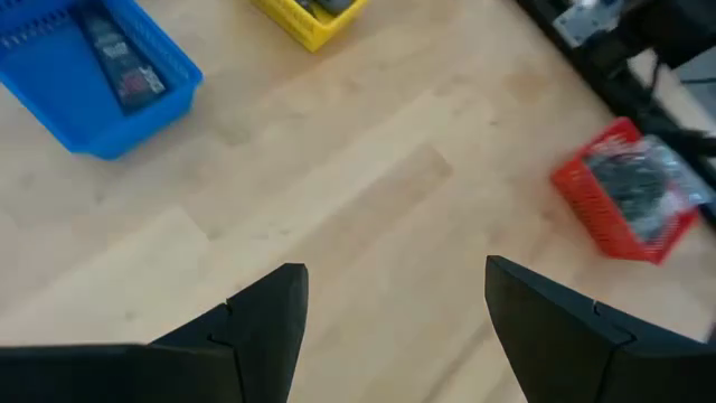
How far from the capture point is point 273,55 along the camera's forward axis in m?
0.389

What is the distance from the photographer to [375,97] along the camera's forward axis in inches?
16.26

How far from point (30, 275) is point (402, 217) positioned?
0.317m

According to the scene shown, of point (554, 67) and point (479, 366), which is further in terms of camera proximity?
point (554, 67)

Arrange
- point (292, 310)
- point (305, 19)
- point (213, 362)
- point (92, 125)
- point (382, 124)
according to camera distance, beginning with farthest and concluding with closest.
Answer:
1. point (382, 124)
2. point (305, 19)
3. point (92, 125)
4. point (292, 310)
5. point (213, 362)

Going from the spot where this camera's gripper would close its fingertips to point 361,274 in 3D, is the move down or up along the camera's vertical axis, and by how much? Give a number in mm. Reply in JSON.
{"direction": "down", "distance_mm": 48}

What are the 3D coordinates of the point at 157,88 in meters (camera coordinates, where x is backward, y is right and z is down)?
(-0.330, -0.187, -0.107)

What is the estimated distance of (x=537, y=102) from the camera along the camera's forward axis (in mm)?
488

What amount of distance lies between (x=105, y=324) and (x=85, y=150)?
134 millimetres

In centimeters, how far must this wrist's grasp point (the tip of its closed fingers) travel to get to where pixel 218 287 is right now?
24.6

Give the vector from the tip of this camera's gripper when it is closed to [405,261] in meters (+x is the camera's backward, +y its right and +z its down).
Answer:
(-0.259, 0.035, 0.038)

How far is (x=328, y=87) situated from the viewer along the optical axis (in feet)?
1.306

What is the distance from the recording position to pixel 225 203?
332 mm

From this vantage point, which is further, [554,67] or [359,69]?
[554,67]

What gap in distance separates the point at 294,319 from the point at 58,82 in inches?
14.24

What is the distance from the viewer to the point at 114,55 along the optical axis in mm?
320

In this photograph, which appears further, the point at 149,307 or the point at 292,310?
the point at 149,307

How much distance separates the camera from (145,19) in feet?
0.979

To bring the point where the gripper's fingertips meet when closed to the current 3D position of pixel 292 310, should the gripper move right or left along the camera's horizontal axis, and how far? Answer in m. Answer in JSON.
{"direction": "left", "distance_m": 0.027}

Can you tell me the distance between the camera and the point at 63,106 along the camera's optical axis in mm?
310

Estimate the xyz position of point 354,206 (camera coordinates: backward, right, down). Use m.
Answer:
(-0.368, -0.007, 0.001)

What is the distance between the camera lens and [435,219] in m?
0.392

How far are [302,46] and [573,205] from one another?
375mm

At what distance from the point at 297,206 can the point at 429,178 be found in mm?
150

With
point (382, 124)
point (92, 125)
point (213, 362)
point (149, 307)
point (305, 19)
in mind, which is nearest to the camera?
point (213, 362)

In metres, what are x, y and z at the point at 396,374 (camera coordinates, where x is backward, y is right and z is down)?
(-0.334, 0.033, 0.156)

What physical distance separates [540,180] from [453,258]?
0.168m
